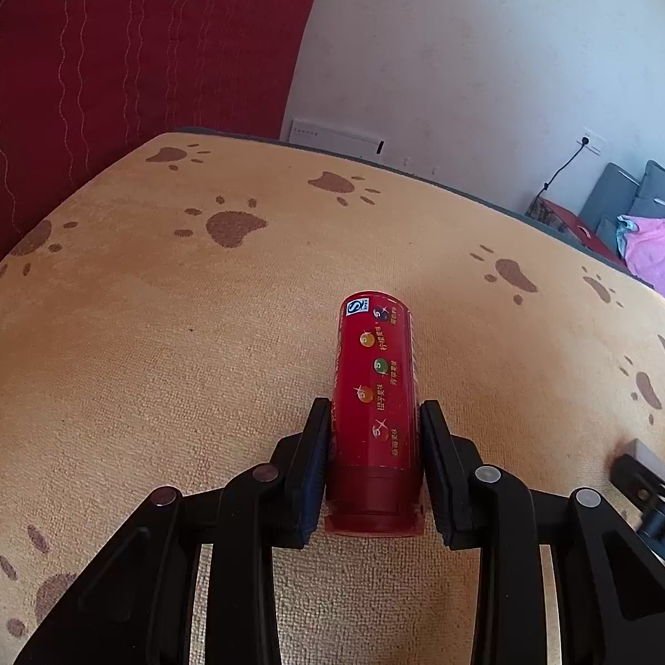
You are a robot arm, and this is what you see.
**The red candy tube: how wide? Answer in a sentence.**
The red candy tube has a width of 28 millimetres.

